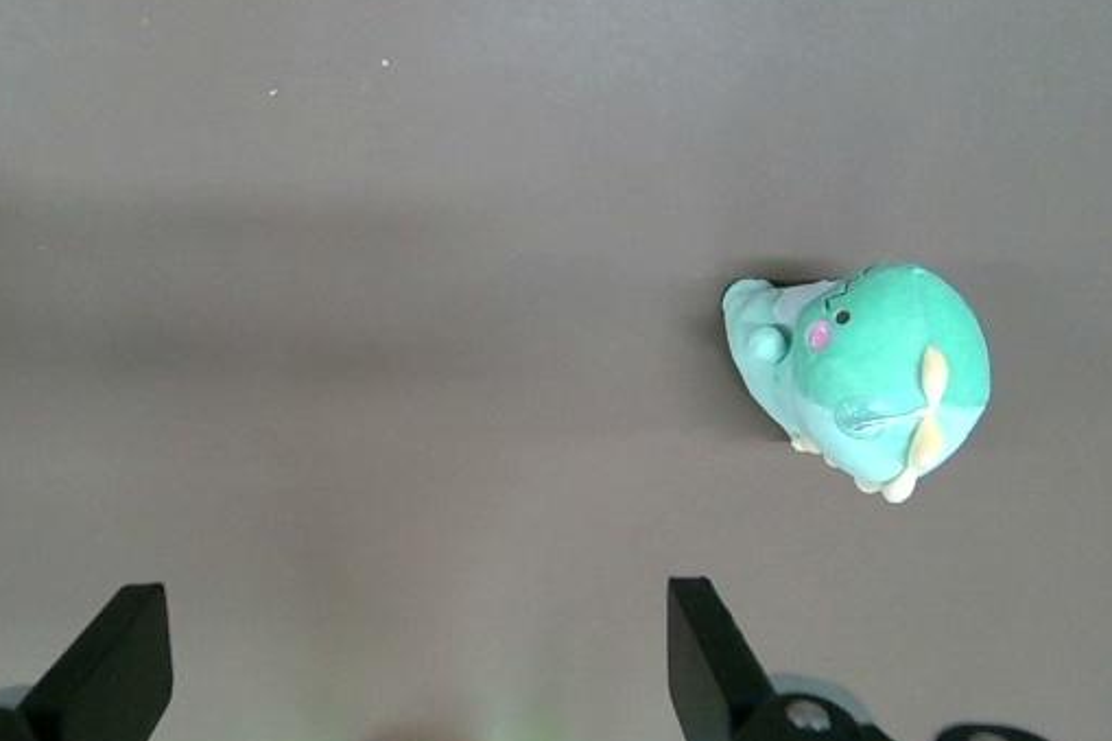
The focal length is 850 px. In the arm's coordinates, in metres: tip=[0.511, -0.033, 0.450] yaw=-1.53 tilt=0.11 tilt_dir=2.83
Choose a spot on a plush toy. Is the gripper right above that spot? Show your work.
Plush toy: pixel (870, 361)
Going straight down, the gripper lands at: (476, 235)
Gap right in the image ≈ 0.213 m
Gap up in the image ≈ -0.043 m
Image right, in the arm's axes = (cos(yaw), sin(yaw)) = (cos(-1.53), sin(-1.53)) = (0.041, -0.999)
Image up, in the arm's axes = (-sin(yaw), cos(yaw)) = (0.999, 0.041)
Move = gap right * image right + gap up * image up = 0.213 * (0.041, -0.999) + (-0.043) * (0.999, 0.041) = (-0.034, -0.215) m
New position = tip + move = (0.511, -0.033) + (-0.034, -0.215) = (0.477, -0.248) m
Distance to move = sqrt((-0.034)^2 + (-0.215)^2) = 0.218 m
Lined up (within 0.02 m)? 0.218 >= 0.02, so no
